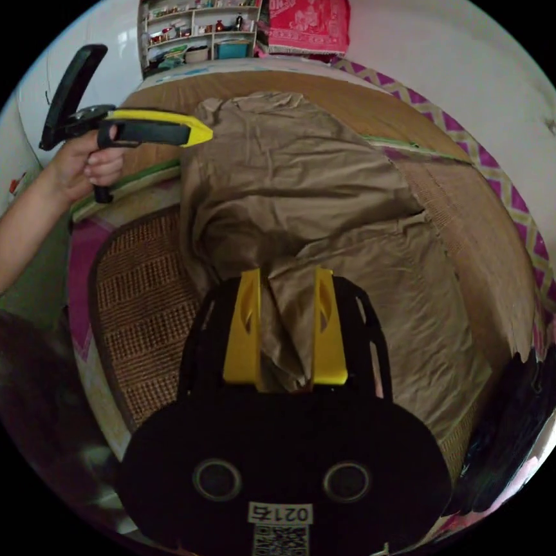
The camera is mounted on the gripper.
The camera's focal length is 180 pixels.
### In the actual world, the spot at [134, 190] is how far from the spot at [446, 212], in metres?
They're about 0.734 m apart.

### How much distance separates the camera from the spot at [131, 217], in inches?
9.7 in or so.

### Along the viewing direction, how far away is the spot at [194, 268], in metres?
0.223 m.

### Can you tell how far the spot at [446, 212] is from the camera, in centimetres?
Somewhere near 34.0 cm.

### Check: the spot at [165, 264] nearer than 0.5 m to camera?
yes

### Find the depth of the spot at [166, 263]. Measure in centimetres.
The depth is 22.8 cm.

